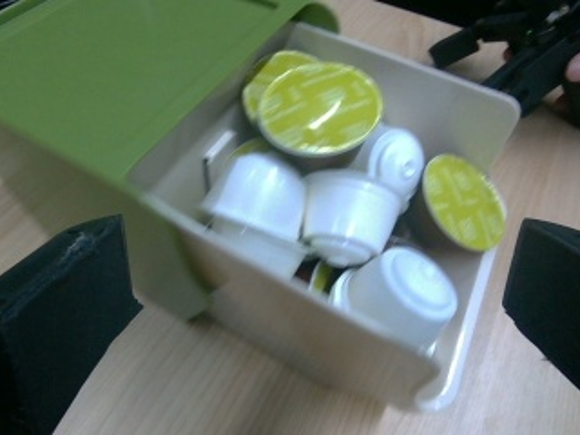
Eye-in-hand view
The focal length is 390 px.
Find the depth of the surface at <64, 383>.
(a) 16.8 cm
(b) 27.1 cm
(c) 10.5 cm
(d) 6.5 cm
(d)

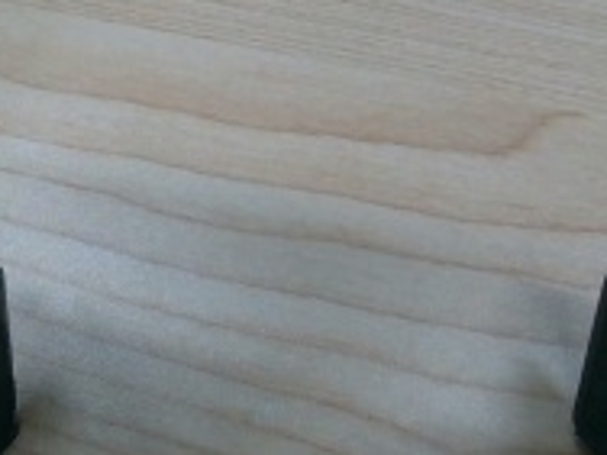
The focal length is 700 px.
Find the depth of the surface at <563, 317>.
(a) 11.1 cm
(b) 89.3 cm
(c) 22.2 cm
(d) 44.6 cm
(a)

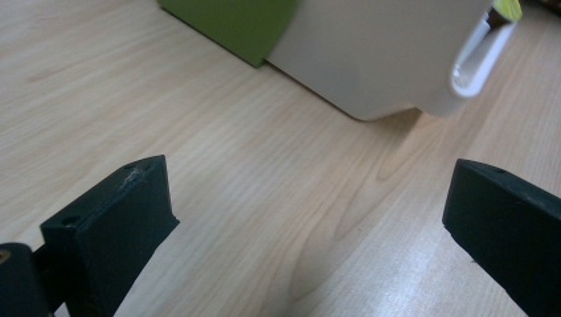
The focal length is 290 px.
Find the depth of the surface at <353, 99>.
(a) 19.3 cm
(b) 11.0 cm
(a)

